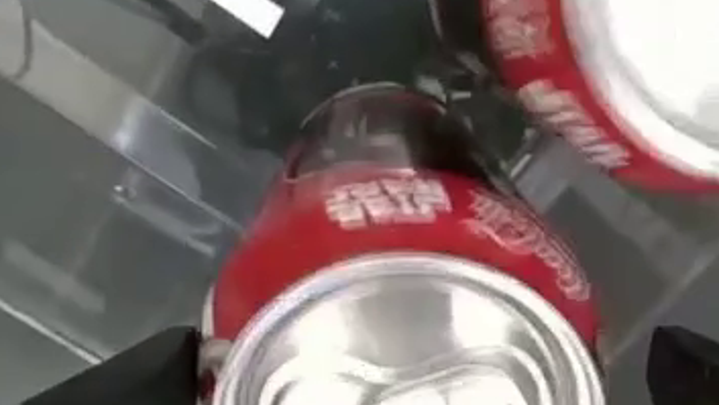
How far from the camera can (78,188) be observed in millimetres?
215

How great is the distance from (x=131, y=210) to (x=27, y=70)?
53 millimetres

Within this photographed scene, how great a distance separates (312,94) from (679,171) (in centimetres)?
13.6

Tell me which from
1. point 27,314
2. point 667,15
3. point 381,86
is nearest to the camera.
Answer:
point 667,15

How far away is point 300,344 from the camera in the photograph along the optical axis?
83 mm

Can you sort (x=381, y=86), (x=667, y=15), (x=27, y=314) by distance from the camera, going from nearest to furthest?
(x=667, y=15), (x=381, y=86), (x=27, y=314)

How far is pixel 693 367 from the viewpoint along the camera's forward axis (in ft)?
0.299

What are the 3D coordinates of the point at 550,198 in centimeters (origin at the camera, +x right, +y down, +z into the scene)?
(6.1, -0.1, 21.2)

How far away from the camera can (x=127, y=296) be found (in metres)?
0.226

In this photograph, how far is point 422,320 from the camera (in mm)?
82

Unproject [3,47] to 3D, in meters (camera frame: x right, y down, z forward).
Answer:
(-0.109, -0.047, 0.203)

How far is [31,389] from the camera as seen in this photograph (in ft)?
0.781

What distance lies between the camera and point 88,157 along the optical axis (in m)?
0.212

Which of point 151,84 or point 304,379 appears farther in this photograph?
point 151,84

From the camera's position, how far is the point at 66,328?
9.07 inches

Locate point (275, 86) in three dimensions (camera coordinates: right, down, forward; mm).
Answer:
(-26, -35, 204)

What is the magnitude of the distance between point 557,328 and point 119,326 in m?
0.186

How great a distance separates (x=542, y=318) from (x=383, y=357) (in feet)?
0.067

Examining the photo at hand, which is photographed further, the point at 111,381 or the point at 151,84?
the point at 151,84

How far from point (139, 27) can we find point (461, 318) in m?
0.157

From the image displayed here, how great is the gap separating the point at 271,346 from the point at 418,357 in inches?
0.73

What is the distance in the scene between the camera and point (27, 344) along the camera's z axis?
0.763 feet

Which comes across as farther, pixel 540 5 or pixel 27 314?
pixel 27 314
